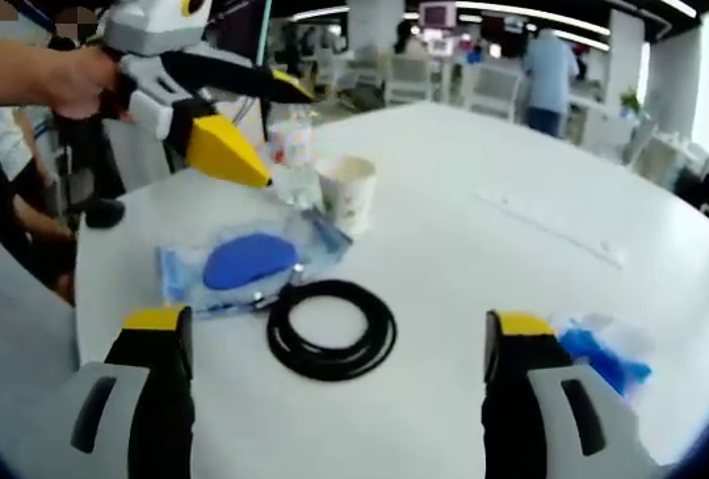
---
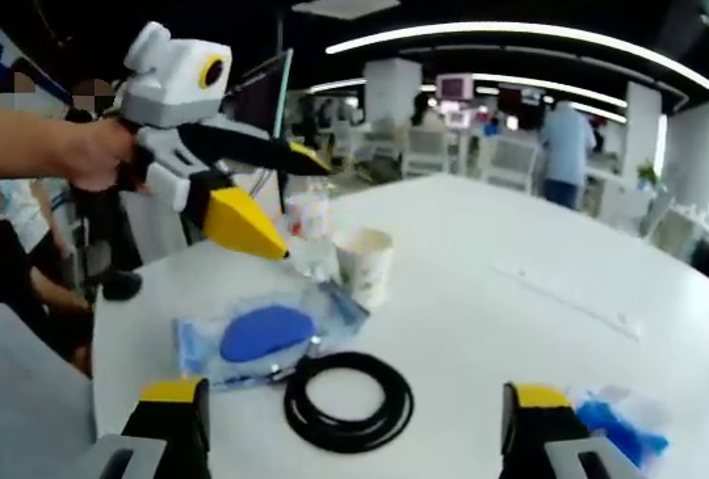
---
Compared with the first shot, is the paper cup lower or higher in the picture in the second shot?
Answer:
lower
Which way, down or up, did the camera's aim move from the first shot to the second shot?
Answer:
up
